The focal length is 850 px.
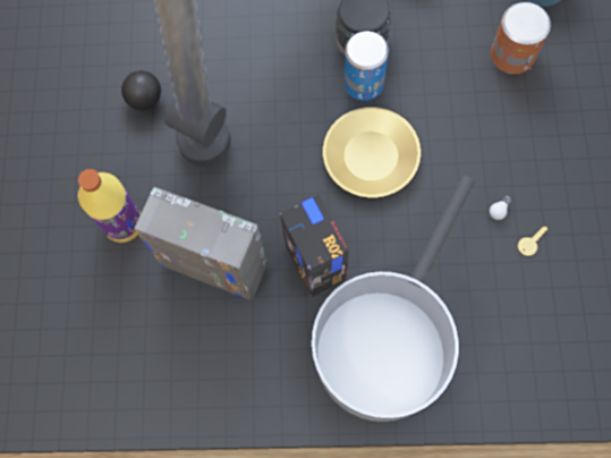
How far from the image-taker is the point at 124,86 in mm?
1380

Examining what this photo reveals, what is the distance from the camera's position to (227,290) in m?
1.330

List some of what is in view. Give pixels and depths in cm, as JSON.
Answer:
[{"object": "plate", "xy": [371, 152], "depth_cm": 139.1}, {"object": "ball", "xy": [141, 90], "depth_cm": 137.0}]

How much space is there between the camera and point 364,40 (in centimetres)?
131.9

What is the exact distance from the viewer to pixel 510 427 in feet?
4.156

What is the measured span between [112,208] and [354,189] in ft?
1.257

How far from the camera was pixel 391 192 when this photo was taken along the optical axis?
1.351m

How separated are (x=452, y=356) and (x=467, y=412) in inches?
4.70

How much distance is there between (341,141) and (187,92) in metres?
0.307

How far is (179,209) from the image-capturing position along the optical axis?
1.155m

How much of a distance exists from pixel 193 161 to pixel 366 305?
363 millimetres

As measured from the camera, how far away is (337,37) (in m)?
1.426

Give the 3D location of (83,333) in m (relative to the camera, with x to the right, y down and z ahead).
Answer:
(-0.347, 0.164, 1.321)

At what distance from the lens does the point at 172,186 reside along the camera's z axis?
1.387m

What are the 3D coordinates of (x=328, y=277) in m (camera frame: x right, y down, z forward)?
(0.033, 0.070, 1.255)
